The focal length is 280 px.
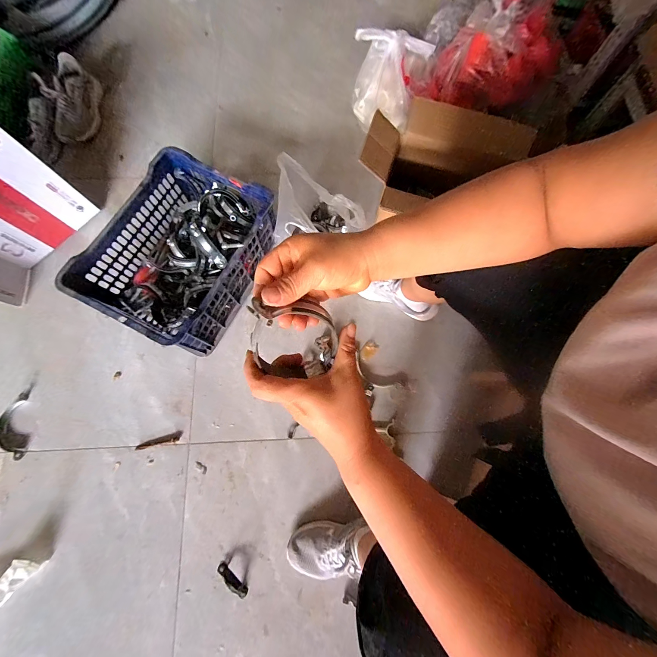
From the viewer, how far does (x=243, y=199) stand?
756mm

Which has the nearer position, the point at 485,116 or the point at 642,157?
the point at 642,157

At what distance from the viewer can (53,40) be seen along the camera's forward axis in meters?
1.061

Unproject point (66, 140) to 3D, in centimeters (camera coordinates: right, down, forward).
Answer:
(-84.8, -60.7, 91.8)

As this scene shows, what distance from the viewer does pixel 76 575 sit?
0.650 meters

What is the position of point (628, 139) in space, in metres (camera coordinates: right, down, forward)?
(0.225, -0.142, 0.213)

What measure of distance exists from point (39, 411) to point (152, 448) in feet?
1.084

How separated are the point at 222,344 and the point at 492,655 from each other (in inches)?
28.88

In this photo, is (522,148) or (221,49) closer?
(522,148)

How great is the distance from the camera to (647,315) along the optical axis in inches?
7.38

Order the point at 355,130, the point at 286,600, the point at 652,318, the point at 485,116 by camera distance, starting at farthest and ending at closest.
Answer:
the point at 355,130
the point at 485,116
the point at 286,600
the point at 652,318

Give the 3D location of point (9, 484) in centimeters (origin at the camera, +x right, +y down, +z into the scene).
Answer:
(-78.8, 38.5, 70.3)

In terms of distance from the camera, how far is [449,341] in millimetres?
787

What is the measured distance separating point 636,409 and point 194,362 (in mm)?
804

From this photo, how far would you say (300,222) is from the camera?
52.4cm

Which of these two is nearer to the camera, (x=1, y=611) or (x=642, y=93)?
(x=1, y=611)

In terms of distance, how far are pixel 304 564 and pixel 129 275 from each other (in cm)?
83.4

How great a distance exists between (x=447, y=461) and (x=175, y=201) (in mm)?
999

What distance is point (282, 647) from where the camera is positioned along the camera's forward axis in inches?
23.23

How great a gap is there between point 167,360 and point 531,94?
128.4 cm

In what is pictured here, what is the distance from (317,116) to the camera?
99.4 cm

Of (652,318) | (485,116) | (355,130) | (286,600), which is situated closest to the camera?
(652,318)

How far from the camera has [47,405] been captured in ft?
2.457
